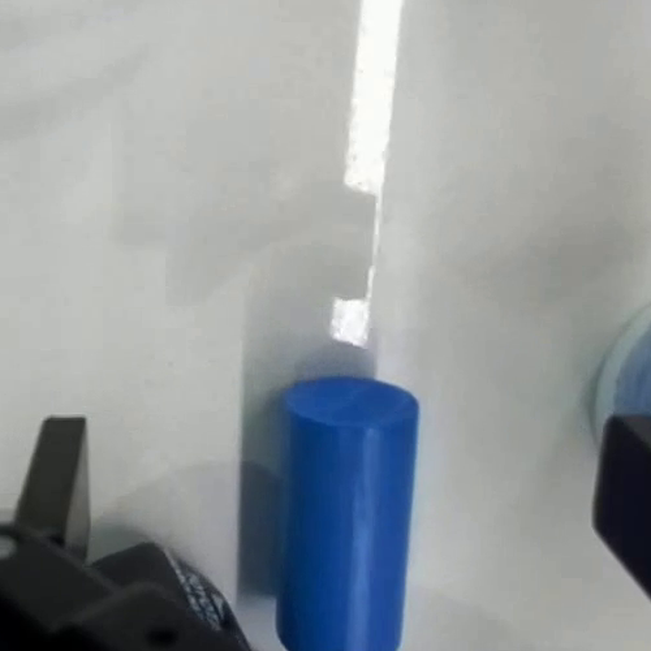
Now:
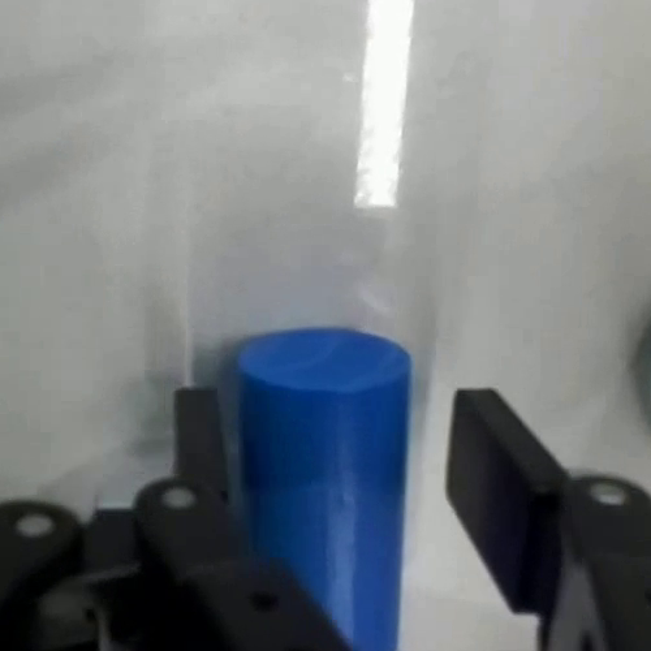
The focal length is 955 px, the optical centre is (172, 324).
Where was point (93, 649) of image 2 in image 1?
on the gripper
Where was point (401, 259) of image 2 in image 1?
[408, 316]
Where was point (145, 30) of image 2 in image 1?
[217, 139]
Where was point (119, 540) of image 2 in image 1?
on the gripper
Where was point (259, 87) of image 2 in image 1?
[303, 183]
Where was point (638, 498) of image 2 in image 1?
on the gripper
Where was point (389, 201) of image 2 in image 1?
[400, 270]
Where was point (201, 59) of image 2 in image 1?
[259, 161]
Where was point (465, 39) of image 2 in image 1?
[461, 149]
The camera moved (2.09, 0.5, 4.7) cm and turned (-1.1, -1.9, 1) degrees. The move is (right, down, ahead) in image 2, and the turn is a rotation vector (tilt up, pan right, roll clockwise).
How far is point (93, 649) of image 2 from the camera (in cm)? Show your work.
In image 1: it moves with the camera, so can't triangulate
Estimated depth ≈ 11.9 cm
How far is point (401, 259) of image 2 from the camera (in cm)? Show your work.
In image 1: (408, 316)
Lens distortion: small
Without the rotation = (408, 316) rotated by (1.1, 1.9, -1) degrees = (442, 293)
Shift in x = 442 − 401 = 41 px
Pixels from centre = 442 − 172 = 270 px
Depth = (focal length × move right − pixels from centre × move ahead) / shift = (955 × 2.09 − 270 × 4.7) / 41 = (1995.95 − 1269) / 41 = 726.95 / 41 = 17.7 cm
